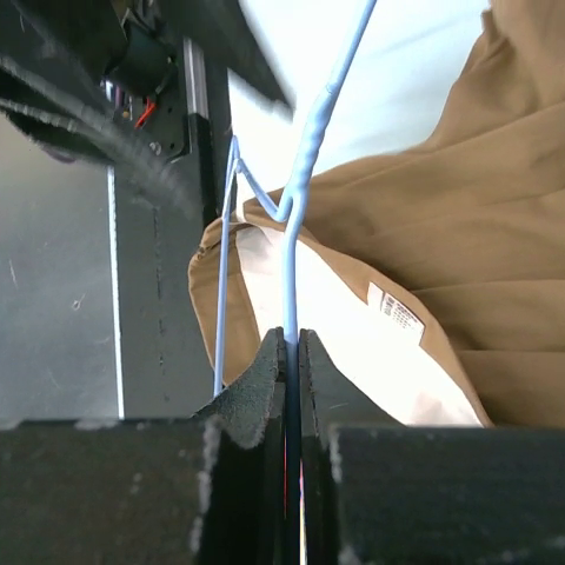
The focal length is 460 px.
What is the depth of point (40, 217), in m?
0.573
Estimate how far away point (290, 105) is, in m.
0.187
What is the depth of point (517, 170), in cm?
29.3
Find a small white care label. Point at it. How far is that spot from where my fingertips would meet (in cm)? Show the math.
Where the fingertips would meet: at (294, 338), depth ≈ 14.9 cm
Small white care label: at (380, 300), depth ≈ 30.5 cm
Ahead = object depth - fingertip depth = 30.5 - 14.9 = 15.6 cm
Right of the fingertips ≈ 5.6 cm
Down from the fingertips ≈ -0.7 cm
Total distance = sqrt(ahead^2 + right^2 + down^2) = sqrt(15.6^2 + 5.6^2 + (-0.7)^2) = 16.6 cm
